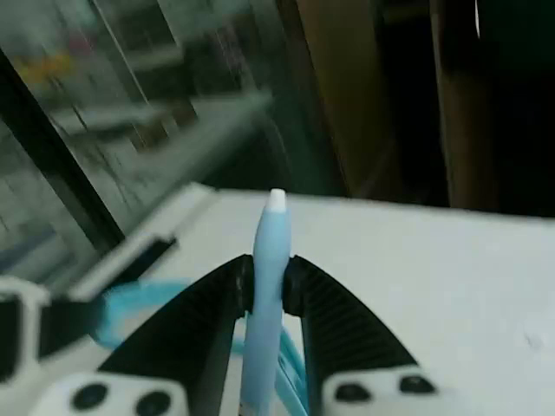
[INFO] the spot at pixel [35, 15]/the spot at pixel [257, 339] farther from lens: spot at pixel [35, 15]
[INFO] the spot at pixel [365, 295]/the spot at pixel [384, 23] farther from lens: spot at pixel [384, 23]
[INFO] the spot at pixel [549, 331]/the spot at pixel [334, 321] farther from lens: spot at pixel [549, 331]
